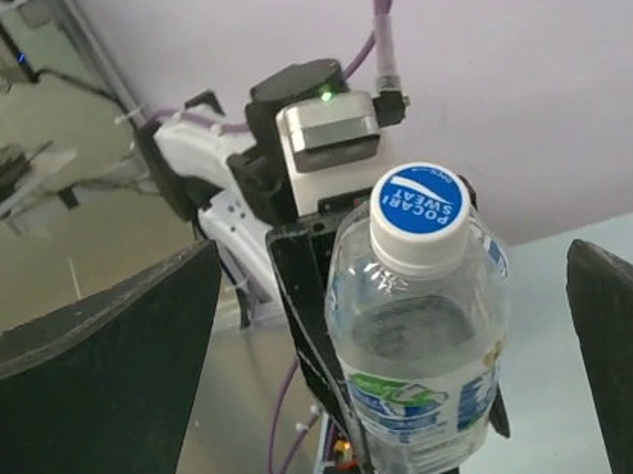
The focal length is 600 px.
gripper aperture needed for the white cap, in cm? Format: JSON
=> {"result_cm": 2.9}
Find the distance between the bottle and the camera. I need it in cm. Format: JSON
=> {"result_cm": 19.2}
